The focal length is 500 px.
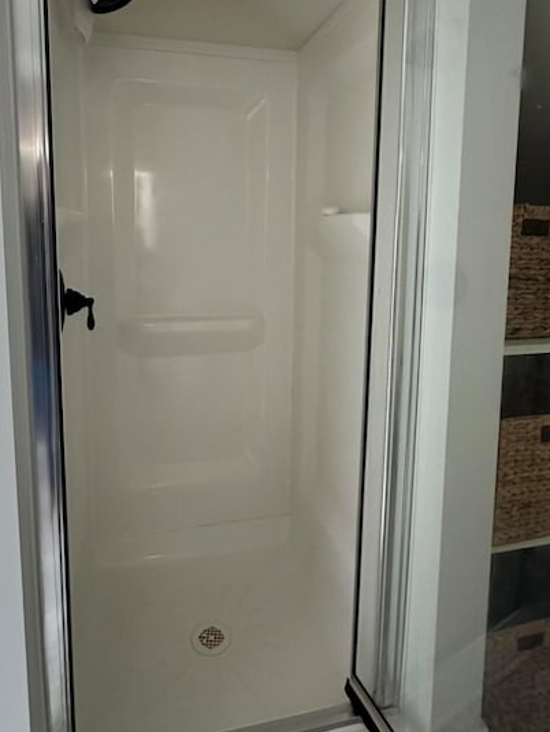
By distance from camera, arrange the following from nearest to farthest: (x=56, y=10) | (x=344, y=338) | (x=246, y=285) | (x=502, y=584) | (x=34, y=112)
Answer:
(x=34, y=112), (x=56, y=10), (x=502, y=584), (x=344, y=338), (x=246, y=285)

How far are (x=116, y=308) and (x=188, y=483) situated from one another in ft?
2.50

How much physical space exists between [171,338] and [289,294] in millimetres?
511

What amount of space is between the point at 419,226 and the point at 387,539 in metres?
0.78

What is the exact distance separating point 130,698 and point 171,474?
72 cm

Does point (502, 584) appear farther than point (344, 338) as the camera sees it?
No

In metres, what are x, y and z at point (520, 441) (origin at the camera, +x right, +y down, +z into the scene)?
(0.53, 0.15, 1.16)

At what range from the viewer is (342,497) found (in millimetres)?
1719

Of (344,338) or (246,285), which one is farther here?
(246,285)

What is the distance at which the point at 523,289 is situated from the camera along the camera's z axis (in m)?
1.07

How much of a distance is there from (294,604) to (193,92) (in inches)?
74.4

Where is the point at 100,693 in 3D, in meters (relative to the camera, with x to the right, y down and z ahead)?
(-0.50, 0.90, 1.55)

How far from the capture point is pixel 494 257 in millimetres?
1042

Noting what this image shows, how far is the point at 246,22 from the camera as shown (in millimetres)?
1559

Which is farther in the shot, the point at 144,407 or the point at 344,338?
the point at 144,407

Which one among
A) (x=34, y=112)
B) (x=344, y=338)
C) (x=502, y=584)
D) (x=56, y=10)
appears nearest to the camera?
(x=34, y=112)

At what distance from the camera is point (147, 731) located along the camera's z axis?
57.3 inches

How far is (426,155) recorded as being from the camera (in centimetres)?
108

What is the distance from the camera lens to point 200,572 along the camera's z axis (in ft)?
6.71

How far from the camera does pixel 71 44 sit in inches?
50.9

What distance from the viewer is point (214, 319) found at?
6.50 feet

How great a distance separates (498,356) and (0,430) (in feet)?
3.17

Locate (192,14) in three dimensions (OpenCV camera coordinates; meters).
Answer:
(-0.28, -1.21, 1.51)
